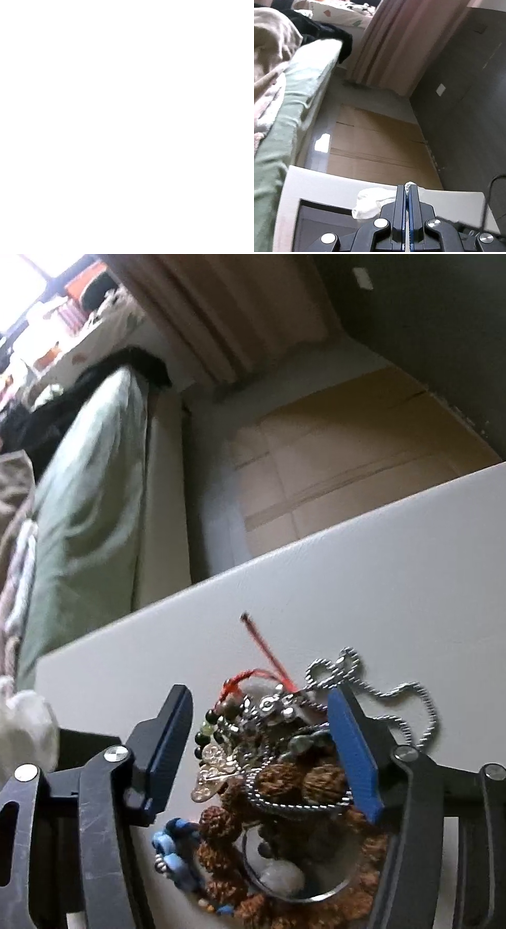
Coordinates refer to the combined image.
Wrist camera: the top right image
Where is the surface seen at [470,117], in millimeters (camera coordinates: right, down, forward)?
(520, -59, 886)

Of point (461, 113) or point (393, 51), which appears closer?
point (461, 113)

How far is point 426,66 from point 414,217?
1564 millimetres

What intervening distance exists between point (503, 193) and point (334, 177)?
27.79 inches

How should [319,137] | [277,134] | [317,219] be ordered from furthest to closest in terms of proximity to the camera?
[319,137] → [277,134] → [317,219]

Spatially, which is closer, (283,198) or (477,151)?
(283,198)

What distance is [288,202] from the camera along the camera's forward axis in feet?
0.623

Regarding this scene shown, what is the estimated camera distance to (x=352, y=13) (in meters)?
1.211

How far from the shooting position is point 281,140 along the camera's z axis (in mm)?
279

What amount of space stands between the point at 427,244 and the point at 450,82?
125.4 centimetres

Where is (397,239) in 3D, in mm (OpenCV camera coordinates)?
(7, 55, 68)

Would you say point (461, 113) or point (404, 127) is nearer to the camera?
point (461, 113)

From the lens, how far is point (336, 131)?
997 mm

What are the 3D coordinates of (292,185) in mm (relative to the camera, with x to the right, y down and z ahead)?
(-130, 80, 212)

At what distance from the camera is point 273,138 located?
0.882 ft

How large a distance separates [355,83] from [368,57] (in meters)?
0.313

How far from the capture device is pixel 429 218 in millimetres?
79

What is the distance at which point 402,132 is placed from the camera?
4.055 feet

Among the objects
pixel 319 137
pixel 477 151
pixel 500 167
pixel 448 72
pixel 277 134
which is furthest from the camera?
pixel 448 72

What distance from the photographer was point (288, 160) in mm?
280

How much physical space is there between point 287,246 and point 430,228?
18.4cm

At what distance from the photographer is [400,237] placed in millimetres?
69

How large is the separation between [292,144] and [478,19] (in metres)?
1.457
